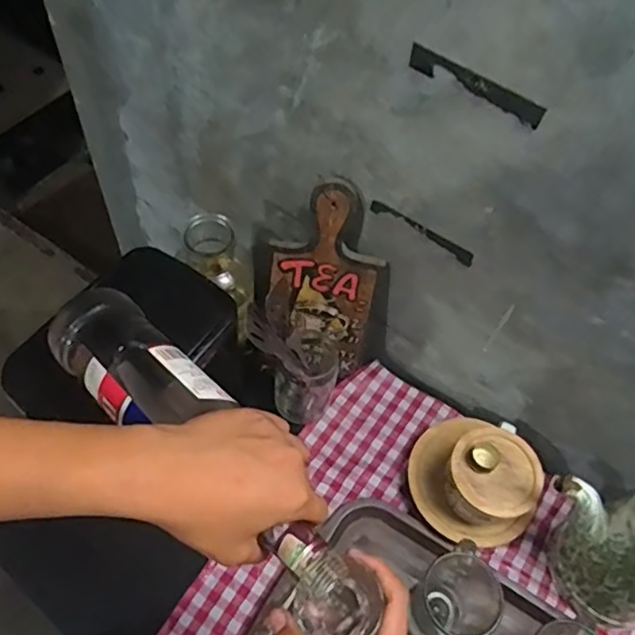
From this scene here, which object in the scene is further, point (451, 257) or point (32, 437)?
point (451, 257)

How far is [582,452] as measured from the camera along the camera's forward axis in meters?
0.741

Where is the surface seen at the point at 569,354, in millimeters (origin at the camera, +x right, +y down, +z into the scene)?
(270, 40, 644)

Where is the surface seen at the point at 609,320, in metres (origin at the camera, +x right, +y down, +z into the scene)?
(0.281, 0.003, 0.577)

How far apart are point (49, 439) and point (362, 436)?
51.6 cm

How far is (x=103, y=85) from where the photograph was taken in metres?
0.831

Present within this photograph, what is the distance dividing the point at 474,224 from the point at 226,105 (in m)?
0.319

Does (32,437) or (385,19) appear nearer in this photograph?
(32,437)

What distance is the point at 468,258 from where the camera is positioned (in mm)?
630

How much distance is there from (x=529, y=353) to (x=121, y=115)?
0.638m

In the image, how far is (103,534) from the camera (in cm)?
72.9

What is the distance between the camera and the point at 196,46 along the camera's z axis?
2.158 feet

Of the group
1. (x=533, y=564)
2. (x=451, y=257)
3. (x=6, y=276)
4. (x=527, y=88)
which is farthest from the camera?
(x=6, y=276)

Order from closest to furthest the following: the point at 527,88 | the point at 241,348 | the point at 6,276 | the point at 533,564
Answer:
1. the point at 527,88
2. the point at 533,564
3. the point at 241,348
4. the point at 6,276

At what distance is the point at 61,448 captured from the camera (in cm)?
33.1

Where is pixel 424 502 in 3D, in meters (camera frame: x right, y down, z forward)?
(0.128, 0.221, 0.718)

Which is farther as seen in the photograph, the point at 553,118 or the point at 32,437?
the point at 553,118

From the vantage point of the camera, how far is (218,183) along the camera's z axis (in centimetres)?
83.4

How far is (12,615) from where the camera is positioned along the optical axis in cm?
68.2

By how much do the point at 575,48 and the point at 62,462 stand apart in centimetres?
43.0

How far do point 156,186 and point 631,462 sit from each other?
0.769 meters

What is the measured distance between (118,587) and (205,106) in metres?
0.590

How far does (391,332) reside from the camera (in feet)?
2.680
